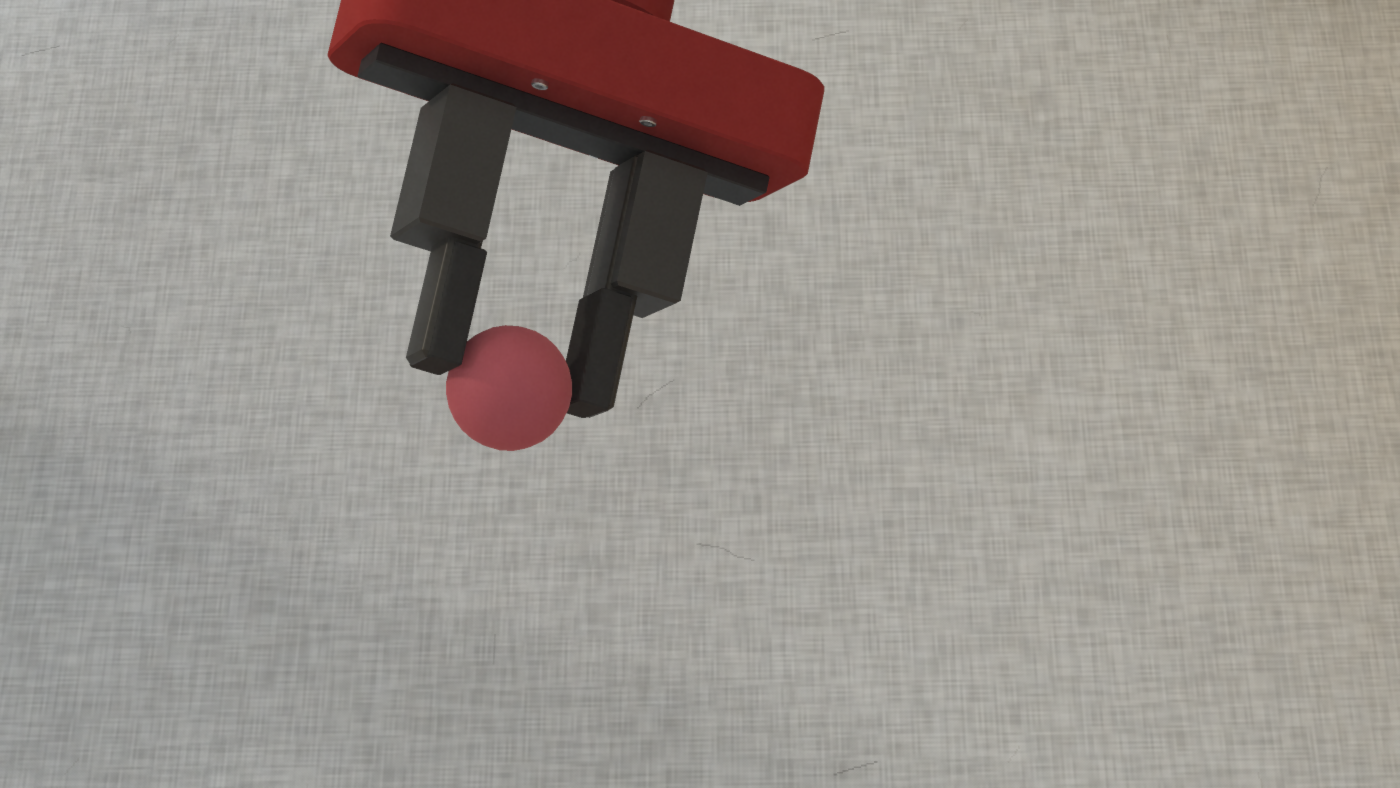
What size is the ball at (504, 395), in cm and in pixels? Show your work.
Physical size ≈ 3.5 cm
Endpoints: (476, 441), (543, 336)
Size in the image = √((543 - 476)² + (441 - 336)²) = 125 px
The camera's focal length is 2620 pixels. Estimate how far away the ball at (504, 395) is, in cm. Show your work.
Depth = focal length · physical size / size in the image = 2620 · 3.5 / 125 = 73.4 cm
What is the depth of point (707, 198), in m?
1.008
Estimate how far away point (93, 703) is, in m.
0.901
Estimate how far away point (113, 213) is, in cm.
101.3
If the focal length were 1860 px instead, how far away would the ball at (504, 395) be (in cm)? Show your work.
Depth = focal length · physical size / size in the image = 1860 · 3.5 / 125 = 52.1 cm
